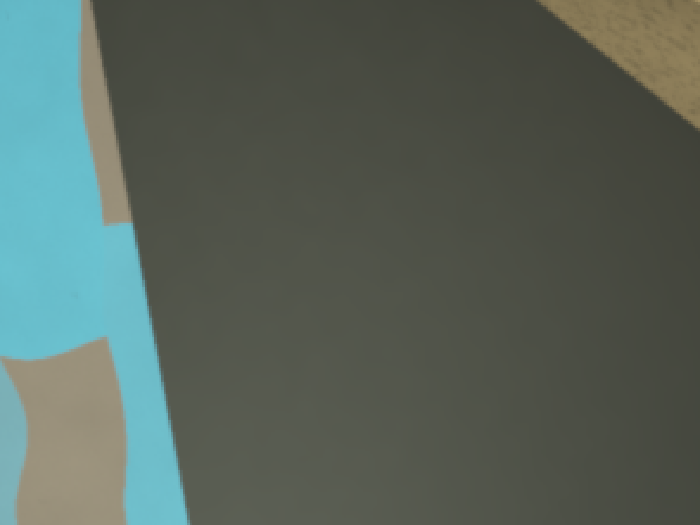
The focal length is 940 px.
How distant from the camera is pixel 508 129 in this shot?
0.231 meters

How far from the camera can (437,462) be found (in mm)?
247

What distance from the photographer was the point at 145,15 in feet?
0.730

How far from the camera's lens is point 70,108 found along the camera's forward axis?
226 millimetres

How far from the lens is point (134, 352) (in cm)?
23.9

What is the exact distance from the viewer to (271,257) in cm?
23.5

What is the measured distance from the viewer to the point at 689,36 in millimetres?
170

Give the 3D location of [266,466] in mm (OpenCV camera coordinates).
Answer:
(-22, 54, 246)

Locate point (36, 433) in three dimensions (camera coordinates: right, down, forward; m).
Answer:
(-0.084, 0.046, 0.243)

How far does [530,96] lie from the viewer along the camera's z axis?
229 mm

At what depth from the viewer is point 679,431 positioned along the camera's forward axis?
247 mm
